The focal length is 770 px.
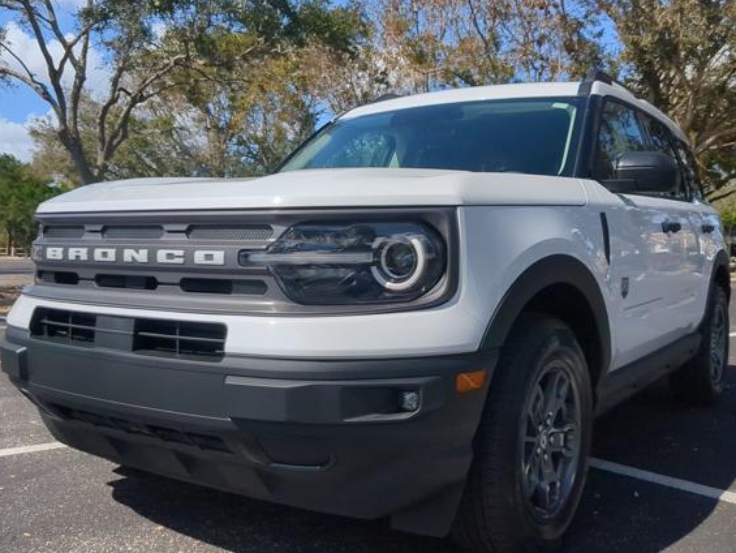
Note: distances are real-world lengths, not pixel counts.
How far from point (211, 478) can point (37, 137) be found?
37.3 meters

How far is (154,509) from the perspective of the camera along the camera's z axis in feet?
11.1

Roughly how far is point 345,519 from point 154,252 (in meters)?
1.46

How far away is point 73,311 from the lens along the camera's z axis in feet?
8.95

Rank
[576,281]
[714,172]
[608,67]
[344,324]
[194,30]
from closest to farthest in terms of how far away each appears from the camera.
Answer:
[344,324]
[576,281]
[194,30]
[608,67]
[714,172]

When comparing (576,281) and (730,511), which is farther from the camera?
(730,511)

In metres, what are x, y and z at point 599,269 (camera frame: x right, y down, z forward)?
(0.97, -0.03, 3.19)

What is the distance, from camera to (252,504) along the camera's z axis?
3.44 meters

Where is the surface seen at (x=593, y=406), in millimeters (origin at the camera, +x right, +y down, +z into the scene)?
(977, 562, 3307)

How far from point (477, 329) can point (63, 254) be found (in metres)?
1.60

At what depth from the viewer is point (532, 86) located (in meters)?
3.99

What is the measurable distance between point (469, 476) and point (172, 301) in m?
1.14

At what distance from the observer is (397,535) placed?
3.12m

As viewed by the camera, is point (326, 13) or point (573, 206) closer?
point (573, 206)

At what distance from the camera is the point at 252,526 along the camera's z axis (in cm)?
320

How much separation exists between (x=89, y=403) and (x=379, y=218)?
118 cm

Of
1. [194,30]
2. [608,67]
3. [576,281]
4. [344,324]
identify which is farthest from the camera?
[608,67]

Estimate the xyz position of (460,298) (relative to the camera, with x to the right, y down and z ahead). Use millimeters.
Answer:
(283, 66, 2335)

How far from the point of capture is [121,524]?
3199 millimetres

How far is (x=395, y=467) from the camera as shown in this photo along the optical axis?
234 cm

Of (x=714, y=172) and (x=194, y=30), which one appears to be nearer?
(x=194, y=30)

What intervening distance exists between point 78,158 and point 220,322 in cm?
1339

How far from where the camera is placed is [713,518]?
11.2ft
